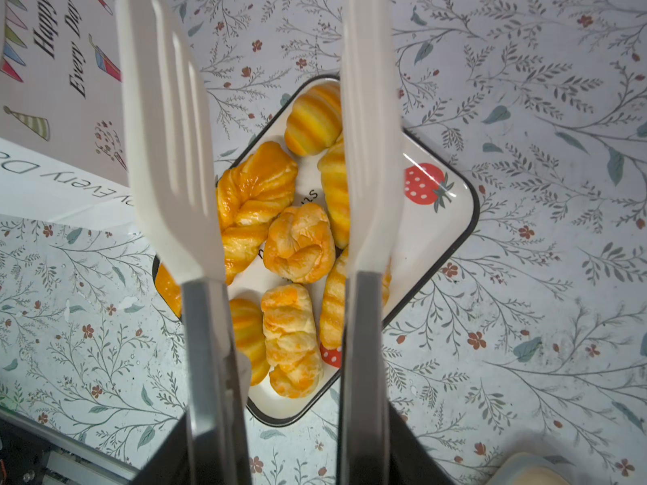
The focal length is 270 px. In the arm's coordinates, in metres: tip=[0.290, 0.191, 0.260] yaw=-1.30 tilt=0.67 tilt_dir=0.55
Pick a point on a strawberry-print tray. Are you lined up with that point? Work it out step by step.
Strawberry-print tray: pixel (438, 221)
Going straight down, the gripper lands at: (288, 390)
Offset right in the picture: about 0.128 m
Offset up in the picture: about 0.102 m
Picture right, in the arm's axes = (cos(yaw), sin(yaw)) = (cos(-1.30), sin(-1.30)) = (0.267, -0.964)
Picture up, in the arm's axes = (-sin(yaw), cos(yaw)) = (0.964, 0.267)
Move = offset right * picture right + offset up * picture up = 0.128 * (0.267, -0.964) + 0.102 * (0.964, 0.267) = (0.133, -0.096) m
Target = tip + move = (0.290, 0.191) + (0.133, -0.096) = (0.423, 0.095) m
Distance to move = sqrt(0.133^2 + (-0.096)^2) = 0.164 m
Lined up (within 0.02 m)? 0.164 >= 0.02, so no
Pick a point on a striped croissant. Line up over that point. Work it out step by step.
Striped croissant: pixel (333, 160)
Going straight down, the gripper lands at: (288, 390)
Offset right in the picture: about 0.010 m
Offset up in the picture: about 0.163 m
Picture right, in the arm's axes = (cos(yaw), sin(yaw)) = (cos(-1.30), sin(-1.30)) = (0.267, -0.964)
Picture up, in the arm's axes = (-sin(yaw), cos(yaw)) = (0.964, 0.267)
Move = offset right * picture right + offset up * picture up = 0.010 * (0.267, -0.964) + 0.163 * (0.964, 0.267) = (0.160, 0.034) m
Target = tip + move = (0.290, 0.191) + (0.160, 0.034) = (0.450, 0.225) m
Distance to move = sqrt(0.160^2 + 0.034^2) = 0.164 m
Lined up already (within 0.02 m)? 0.164 >= 0.02, so no
